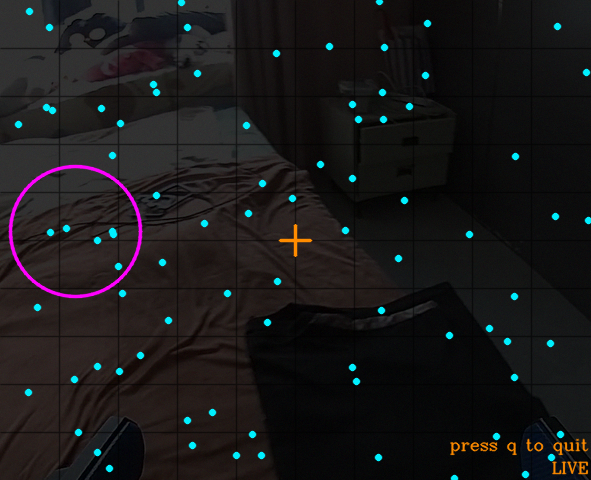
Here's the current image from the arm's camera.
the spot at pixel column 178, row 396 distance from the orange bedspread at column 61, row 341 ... 26.2 cm
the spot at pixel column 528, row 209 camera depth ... 141.5 cm
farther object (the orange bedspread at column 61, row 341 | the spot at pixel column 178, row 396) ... The orange bedspread at column 61, row 341
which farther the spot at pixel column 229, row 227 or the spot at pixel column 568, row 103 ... The spot at pixel column 568, row 103
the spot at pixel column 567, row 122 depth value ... 119.4 cm
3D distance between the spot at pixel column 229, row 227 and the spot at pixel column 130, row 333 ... 30.9 cm
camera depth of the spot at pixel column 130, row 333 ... 69.5 cm
